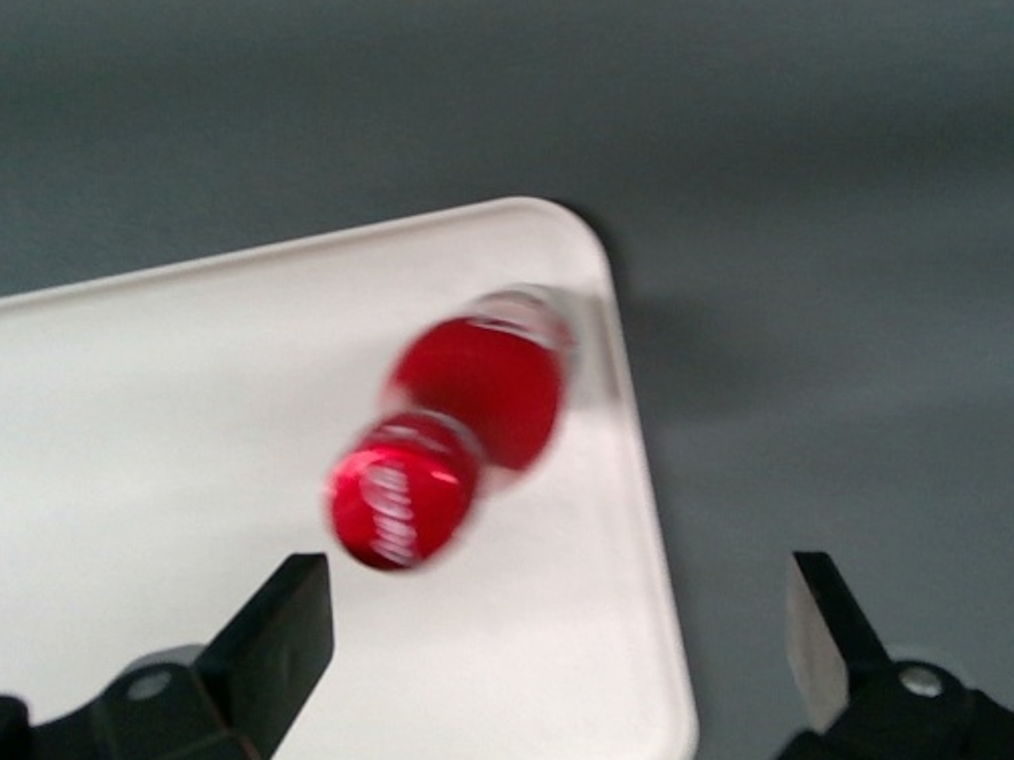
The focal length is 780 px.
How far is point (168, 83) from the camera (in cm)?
31.6
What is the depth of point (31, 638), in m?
0.339
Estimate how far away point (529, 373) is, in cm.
22.3
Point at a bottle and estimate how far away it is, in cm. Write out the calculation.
Pixel: (472, 396)
Edge pixels: (395, 362), (499, 475)
Span in the image = sqrt((499 - 395)^2 + (475 - 362)^2) = 154 px
Actual span ≈ 4.4 cm
Distance from the camera = focal length * actual span / span in the image = 780 * 4.4 / 154 = 22.3 cm
